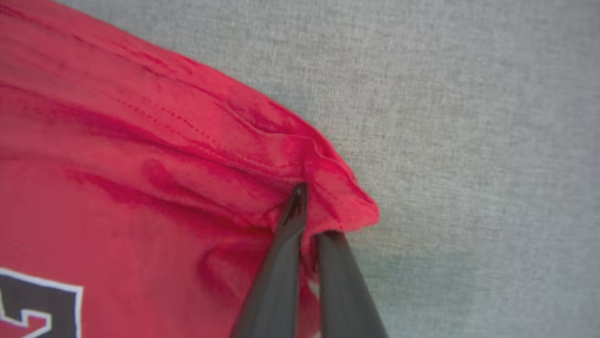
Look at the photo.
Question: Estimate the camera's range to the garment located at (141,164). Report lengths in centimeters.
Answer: The depth is 8.5 cm.

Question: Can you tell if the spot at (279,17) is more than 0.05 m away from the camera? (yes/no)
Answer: yes

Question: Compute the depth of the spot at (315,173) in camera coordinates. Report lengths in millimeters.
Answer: Around 85 mm.

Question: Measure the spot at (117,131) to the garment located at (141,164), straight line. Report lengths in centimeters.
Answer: roughly 1.5 cm

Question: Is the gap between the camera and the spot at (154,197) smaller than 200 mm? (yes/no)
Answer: yes

